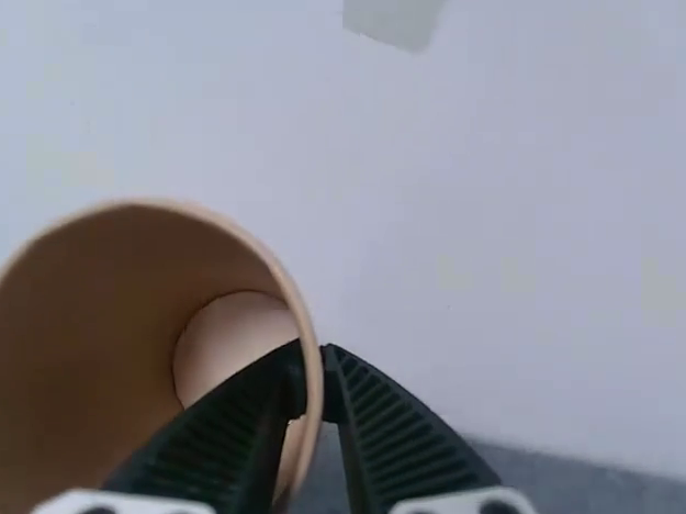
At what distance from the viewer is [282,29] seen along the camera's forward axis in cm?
29.2

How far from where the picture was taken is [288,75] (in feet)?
0.946

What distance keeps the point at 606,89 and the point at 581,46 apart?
0.094 ft

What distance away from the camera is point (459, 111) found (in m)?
0.280

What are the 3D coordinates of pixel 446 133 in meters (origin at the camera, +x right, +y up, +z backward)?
(0.058, 0.070, -0.279)

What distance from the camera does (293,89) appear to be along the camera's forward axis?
287 millimetres

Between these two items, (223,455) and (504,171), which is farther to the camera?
(504,171)

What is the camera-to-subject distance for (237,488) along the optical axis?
0.254ft

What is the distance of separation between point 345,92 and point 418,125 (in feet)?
0.152

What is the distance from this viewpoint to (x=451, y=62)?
285 mm

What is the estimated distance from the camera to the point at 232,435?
0.089 meters

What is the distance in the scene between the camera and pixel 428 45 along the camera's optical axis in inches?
11.36

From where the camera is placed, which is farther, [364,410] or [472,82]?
[472,82]

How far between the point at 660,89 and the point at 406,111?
0.465 feet

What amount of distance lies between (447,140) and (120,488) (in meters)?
0.246

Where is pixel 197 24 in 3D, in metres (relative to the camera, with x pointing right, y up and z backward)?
(-0.087, 0.139, -0.300)
